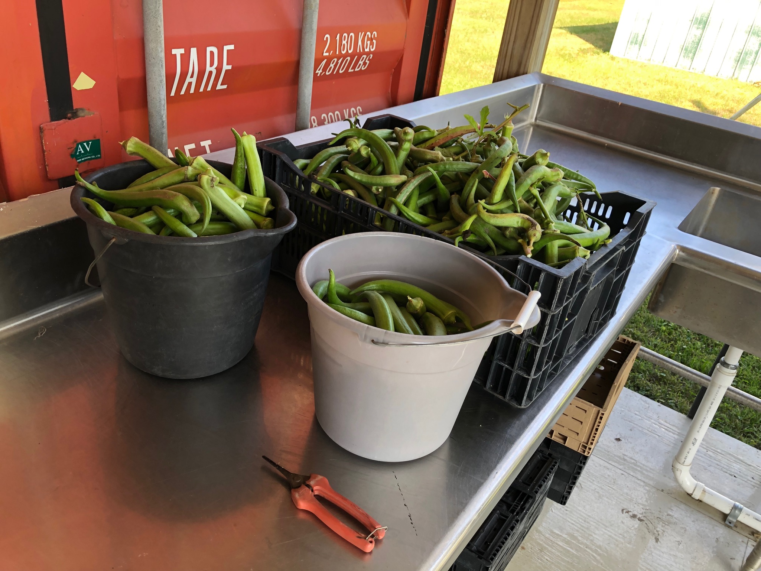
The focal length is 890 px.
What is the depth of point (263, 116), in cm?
173.8
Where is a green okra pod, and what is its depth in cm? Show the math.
Location: (145, 199)
Edge pixels: (77, 181), (200, 214)
Span in the image = sqrt((200 - 77)^2 + (214 - 181)^2) = 127 px
Physical span: about 16.4 cm
Depth = focal length * physical span / span in the image = 890 * 16.4 / 127 = 114.9 cm
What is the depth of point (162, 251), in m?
1.057
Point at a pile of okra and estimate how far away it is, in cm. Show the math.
Location: (462, 186)
Edge pixels: (296, 161), (609, 227)
Span in the image = sqrt((609 - 296)^2 + (227 - 161)^2) = 320 px
Physical span: about 49.6 cm
Depth = focal length * physical span / span in the image = 890 * 49.6 / 320 = 137.9 cm
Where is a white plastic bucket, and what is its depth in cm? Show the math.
Location: (394, 369)
Edge pixels: (360, 454), (435, 241)
Span in the image = sqrt((435 - 360)^2 + (454 - 241)^2) = 226 px
Physical span: about 28.0 cm
Depth = focal length * physical span / span in the image = 890 * 28.0 / 226 = 110.3 cm
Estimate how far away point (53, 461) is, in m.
1.083
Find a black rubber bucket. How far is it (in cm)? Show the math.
Location: (182, 284)
Edge pixels: (71, 197), (252, 340)
Span in the image = sqrt((252 - 71)^2 + (340 - 197)^2) = 231 px
Physical span: about 29.6 cm
Depth = focal length * physical span / span in the image = 890 * 29.6 / 231 = 114.0 cm
